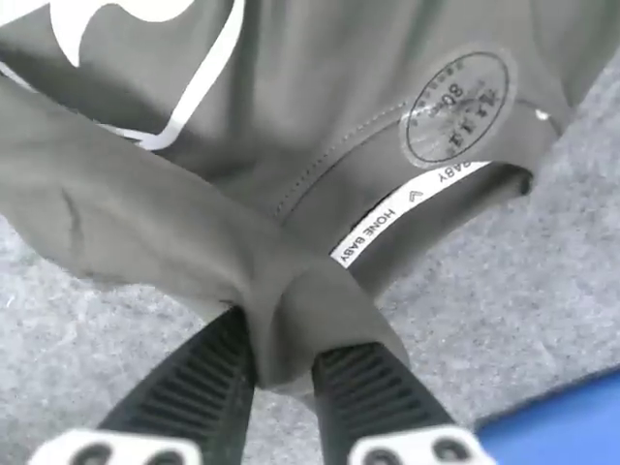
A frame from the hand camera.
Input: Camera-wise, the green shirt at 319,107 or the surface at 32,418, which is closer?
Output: The green shirt at 319,107.
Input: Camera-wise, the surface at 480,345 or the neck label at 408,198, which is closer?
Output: The neck label at 408,198.
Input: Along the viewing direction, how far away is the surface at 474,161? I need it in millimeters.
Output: Approx. 154 millimeters.
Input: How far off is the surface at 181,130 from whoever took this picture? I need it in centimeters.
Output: Approx. 14.4 centimeters.
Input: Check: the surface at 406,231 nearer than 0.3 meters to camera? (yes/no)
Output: Yes.
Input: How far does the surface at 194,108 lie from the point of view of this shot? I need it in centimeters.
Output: Approx. 14.4 centimeters.
